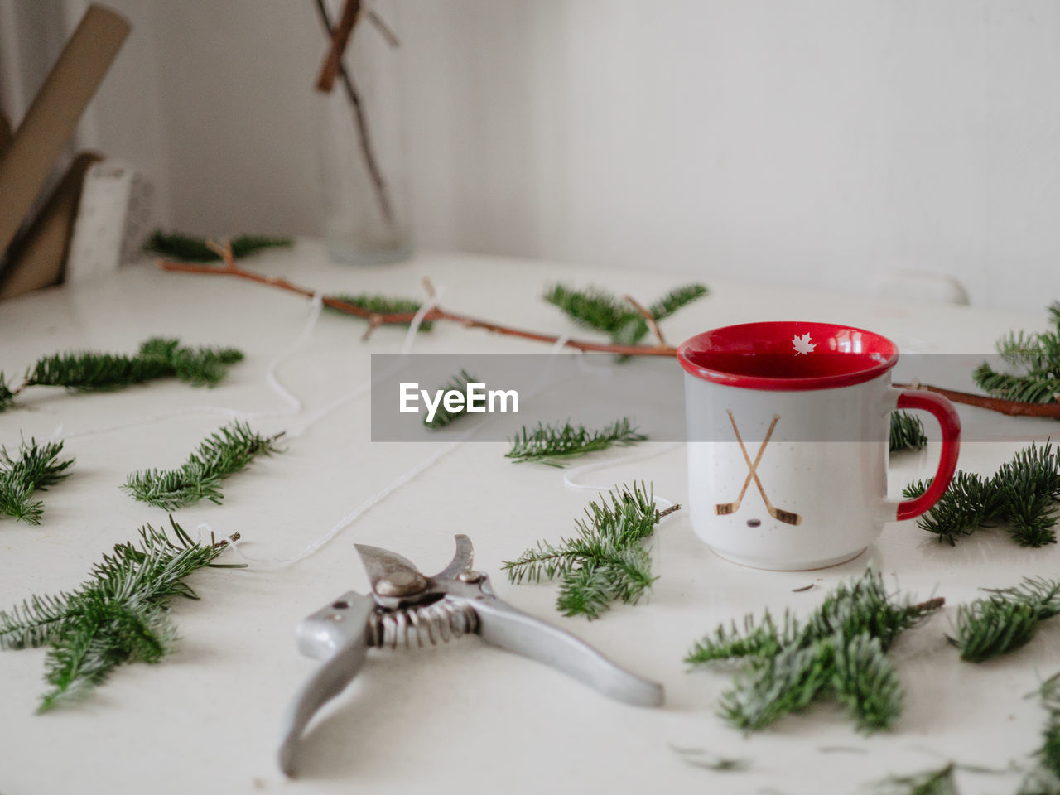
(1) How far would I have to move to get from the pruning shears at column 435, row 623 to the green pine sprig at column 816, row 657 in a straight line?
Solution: The actual distance between the pruning shears at column 435, row 623 and the green pine sprig at column 816, row 657 is close to 134mm.
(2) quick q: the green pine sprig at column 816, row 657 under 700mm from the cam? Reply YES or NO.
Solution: YES.
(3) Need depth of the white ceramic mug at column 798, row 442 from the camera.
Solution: In this image, the depth of the white ceramic mug at column 798, row 442 is roughly 523mm.
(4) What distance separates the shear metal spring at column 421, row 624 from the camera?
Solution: The z-distance from the camera to the shear metal spring at column 421, row 624 is 505mm.
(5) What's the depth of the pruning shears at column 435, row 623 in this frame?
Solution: From the viewpoint of this photo, the pruning shears at column 435, row 623 is 507mm away.
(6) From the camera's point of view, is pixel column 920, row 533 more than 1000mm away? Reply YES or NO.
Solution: NO.
